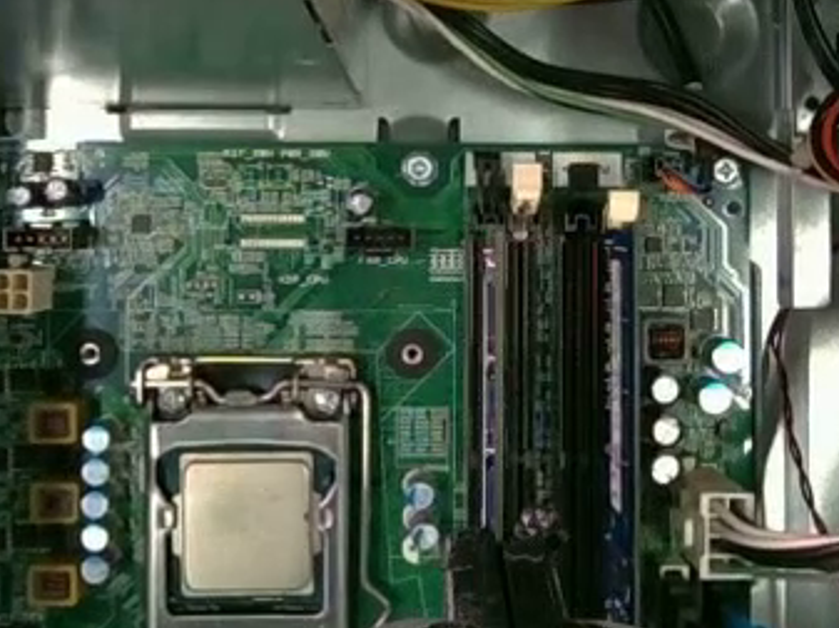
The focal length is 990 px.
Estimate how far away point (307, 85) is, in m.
0.201
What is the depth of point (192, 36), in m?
0.143
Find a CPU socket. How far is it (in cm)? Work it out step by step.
Pixel: (252, 537)
Endpoints: (150, 502), (349, 502)
Size in the image = 349 - 150 = 199 px
Physical size ≈ 4.5 cm
Distance from the camera = focal length * physical size / size in the image = 990 * 4.5 / 199 = 22.4 cm
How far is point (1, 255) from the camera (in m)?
0.230
